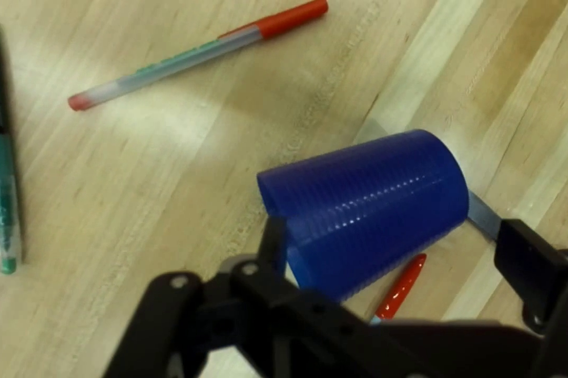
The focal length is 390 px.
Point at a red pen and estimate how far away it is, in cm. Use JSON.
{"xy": [195, 58], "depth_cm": 21.6}
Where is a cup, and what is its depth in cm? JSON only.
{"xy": [364, 205], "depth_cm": 17.2}
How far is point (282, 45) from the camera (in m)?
0.229
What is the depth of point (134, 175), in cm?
22.7
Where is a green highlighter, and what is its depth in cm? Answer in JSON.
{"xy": [1, 157], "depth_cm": 20.4}
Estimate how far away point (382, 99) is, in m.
0.247
